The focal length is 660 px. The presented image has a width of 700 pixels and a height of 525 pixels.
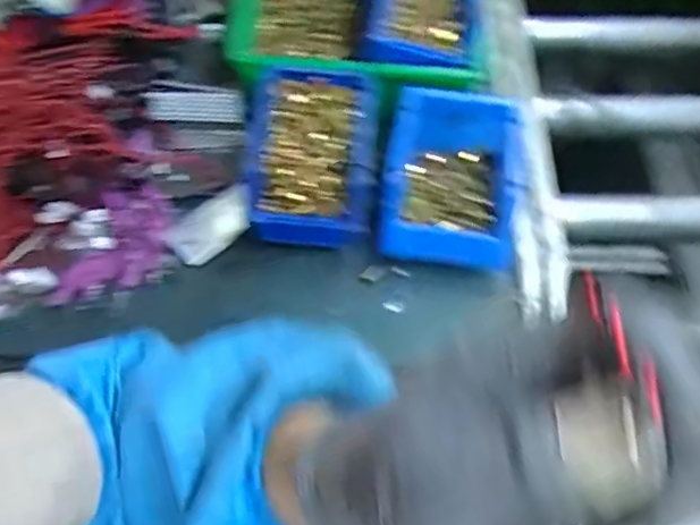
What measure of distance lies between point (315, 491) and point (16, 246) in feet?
1.487

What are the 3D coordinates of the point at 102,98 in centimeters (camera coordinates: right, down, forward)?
(-23.7, -15.8, 63.4)

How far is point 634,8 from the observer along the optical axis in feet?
2.862

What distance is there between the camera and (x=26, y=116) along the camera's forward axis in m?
0.550

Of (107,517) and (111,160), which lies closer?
(107,517)

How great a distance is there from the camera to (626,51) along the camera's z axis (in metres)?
0.886

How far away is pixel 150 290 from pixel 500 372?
43.3 centimetres

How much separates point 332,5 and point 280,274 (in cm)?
33.5

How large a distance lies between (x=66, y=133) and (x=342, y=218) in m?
0.236

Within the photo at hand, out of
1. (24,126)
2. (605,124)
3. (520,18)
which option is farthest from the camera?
(520,18)

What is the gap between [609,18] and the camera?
87.4 cm

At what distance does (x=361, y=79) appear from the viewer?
616mm

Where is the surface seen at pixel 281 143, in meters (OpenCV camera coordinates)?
(-0.060, -0.105, 0.580)

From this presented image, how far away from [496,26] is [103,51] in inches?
17.61

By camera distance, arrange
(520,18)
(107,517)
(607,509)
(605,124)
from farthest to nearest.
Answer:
(520,18) → (605,124) → (107,517) → (607,509)

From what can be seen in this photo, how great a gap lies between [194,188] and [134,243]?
0.080m

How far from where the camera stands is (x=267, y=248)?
1.888 feet

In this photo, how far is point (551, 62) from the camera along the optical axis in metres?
0.896

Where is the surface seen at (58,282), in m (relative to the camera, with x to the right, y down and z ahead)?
(-0.245, 0.017, 0.554)

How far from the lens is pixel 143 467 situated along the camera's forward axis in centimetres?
29.5

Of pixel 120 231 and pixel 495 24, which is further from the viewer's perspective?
pixel 495 24

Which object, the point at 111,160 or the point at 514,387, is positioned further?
the point at 111,160

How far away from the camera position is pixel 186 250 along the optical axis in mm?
579
